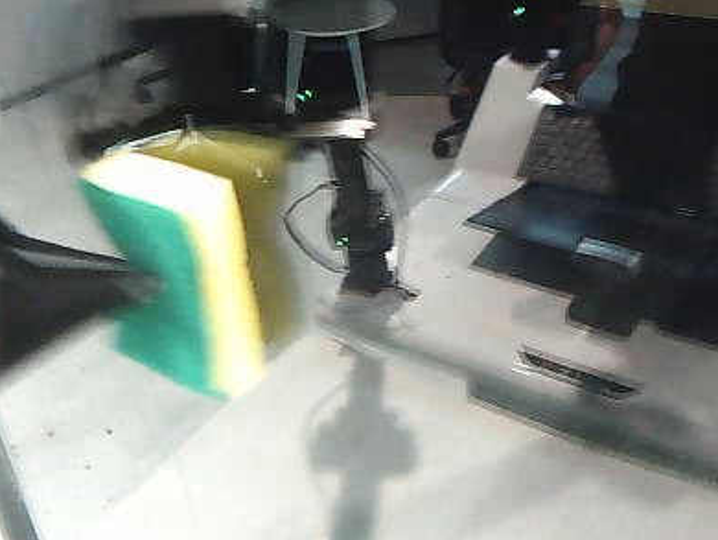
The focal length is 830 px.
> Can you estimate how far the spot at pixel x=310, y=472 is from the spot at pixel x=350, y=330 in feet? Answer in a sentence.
Taking depth into account, the spot at pixel x=350, y=330 and the spot at pixel x=310, y=472 are 0.8 feet apart.
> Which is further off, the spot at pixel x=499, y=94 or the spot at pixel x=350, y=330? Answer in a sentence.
Ranking the spot at pixel x=499, y=94 and the spot at pixel x=350, y=330 by depth, the farther comes out as the spot at pixel x=499, y=94.
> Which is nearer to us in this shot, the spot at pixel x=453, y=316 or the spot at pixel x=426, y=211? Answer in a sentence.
Comparing the spot at pixel x=453, y=316 with the spot at pixel x=426, y=211, the nearer to the camera is the spot at pixel x=453, y=316.
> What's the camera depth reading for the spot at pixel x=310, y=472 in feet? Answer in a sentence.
The spot at pixel x=310, y=472 appears at a camera distance of 3.0 feet.
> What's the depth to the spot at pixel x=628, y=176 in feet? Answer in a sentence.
The distance from the camera to the spot at pixel x=628, y=176 comes out to 4.2 feet.
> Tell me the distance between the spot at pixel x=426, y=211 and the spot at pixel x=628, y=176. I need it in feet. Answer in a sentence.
The direct distance between the spot at pixel x=426, y=211 and the spot at pixel x=628, y=176 works out to 1.0 feet.
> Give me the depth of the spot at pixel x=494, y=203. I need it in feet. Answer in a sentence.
In camera coordinates, the spot at pixel x=494, y=203 has a depth of 4.2 feet.
